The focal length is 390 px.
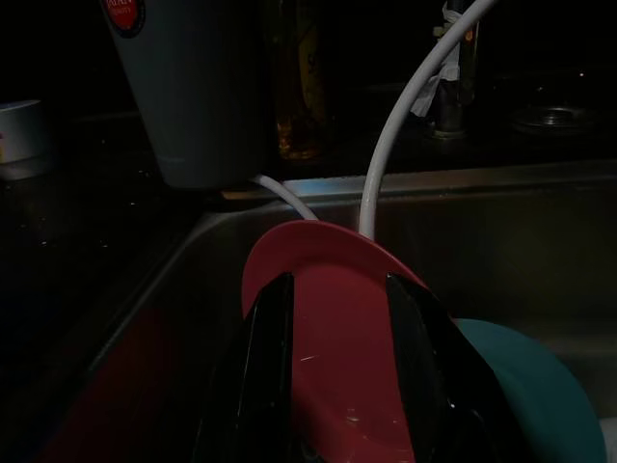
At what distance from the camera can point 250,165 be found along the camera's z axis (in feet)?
1.216

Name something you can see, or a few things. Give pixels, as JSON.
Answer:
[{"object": "plate", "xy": [333, 319]}]

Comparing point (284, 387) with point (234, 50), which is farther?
point (234, 50)

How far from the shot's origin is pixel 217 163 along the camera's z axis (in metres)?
0.352

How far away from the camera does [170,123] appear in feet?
1.104

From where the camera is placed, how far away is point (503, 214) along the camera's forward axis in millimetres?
358

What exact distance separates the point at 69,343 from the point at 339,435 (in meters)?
0.200

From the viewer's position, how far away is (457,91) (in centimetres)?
34.9

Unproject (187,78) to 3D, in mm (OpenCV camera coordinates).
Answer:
(-96, -120, 316)

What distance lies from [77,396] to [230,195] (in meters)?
0.218

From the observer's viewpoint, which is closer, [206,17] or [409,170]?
[206,17]

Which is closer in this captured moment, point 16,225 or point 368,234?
point 368,234

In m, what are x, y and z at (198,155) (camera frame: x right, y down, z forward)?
(-0.096, -0.063, 0.347)

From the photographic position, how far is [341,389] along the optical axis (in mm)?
292

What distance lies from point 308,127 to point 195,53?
129 millimetres

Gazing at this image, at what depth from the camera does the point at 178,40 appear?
11.80 inches

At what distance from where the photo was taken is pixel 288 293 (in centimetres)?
9.6

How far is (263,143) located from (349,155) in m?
0.088
